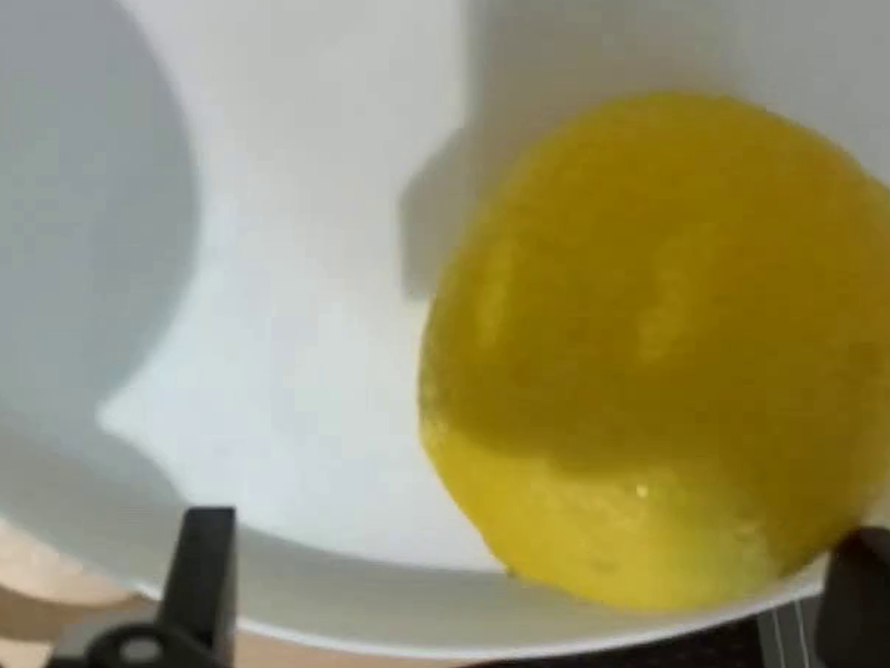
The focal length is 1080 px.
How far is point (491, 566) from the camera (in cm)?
20.2
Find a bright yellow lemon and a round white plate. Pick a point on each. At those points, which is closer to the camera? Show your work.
Bright yellow lemon: pixel (682, 348), depth ≈ 14.2 cm
Round white plate: pixel (285, 260), depth ≈ 18.8 cm
Compare the depths: 14.2 < 18.8
Answer: bright yellow lemon
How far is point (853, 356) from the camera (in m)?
0.142
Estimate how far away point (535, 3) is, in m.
0.169
